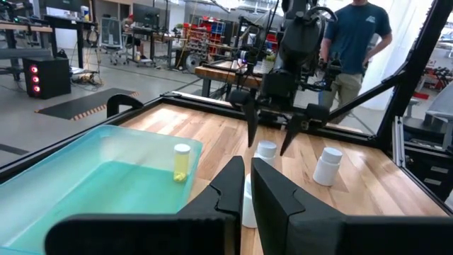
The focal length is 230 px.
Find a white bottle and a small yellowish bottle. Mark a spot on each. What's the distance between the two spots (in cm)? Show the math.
White bottle: at (328, 166), depth ≈ 45.4 cm
Small yellowish bottle: at (181, 148), depth ≈ 38.2 cm
Gap in the image plane ≈ 27.9 cm
Depth gap = 45.4 − 38.2 = 7.2 cm
Distance = √(gap in the image plane² + depth gap²) = √(27.9² + 7.2²) = 28.8 cm
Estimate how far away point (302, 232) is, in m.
0.056
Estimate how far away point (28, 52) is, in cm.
291.5
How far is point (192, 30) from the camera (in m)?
4.725
